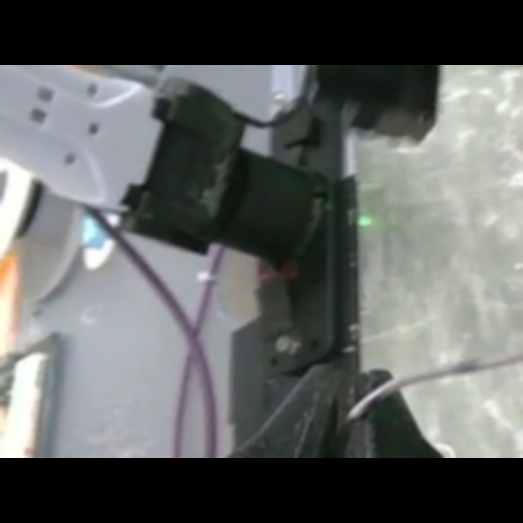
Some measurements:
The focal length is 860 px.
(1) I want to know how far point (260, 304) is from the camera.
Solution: 57.9 cm.
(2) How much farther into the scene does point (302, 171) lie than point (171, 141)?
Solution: 8.7 cm.
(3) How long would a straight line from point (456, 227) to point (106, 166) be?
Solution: 18.4 cm.
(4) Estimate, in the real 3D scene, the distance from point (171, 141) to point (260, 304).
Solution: 15.0 cm.
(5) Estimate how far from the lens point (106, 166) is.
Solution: 45.2 cm.
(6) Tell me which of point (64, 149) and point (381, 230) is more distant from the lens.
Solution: Point (381, 230).
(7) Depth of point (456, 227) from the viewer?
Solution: 45.4 cm.
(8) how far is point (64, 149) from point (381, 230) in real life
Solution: 18.3 cm.
